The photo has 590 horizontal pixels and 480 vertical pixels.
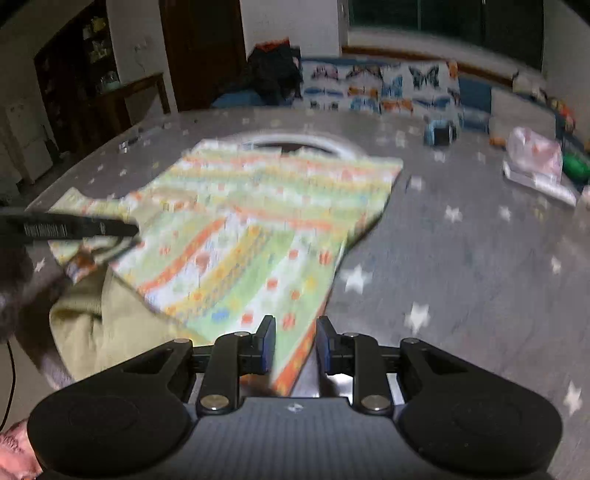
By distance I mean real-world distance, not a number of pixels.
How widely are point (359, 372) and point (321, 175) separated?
0.303 m

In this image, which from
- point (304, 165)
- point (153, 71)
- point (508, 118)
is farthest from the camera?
point (153, 71)

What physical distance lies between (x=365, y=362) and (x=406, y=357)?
0.049 feet

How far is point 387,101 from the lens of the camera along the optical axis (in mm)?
1566

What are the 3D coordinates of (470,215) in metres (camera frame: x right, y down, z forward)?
(0.202, -0.046, 0.266)

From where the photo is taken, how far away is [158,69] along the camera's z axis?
205.4 centimetres

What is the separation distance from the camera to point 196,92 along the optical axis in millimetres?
2233

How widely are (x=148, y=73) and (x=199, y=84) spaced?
0.664 m

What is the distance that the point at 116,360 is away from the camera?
16.0 cm

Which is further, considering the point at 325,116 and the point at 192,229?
the point at 325,116

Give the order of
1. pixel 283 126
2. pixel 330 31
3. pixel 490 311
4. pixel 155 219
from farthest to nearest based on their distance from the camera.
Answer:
1. pixel 330 31
2. pixel 283 126
3. pixel 155 219
4. pixel 490 311

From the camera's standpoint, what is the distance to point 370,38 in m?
1.826

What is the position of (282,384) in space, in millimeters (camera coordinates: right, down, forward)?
(-7, 75, 149)

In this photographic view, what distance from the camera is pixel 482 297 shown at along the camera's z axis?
0.188 meters

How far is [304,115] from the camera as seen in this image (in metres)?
0.552

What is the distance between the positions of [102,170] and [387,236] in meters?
0.567

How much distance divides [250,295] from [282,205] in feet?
0.434

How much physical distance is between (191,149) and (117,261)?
0.311 metres

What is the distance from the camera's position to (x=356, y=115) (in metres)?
0.538

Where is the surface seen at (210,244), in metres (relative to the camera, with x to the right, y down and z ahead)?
(-0.073, -0.009, 0.227)

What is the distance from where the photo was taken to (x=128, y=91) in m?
1.811

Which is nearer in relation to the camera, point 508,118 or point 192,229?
point 192,229
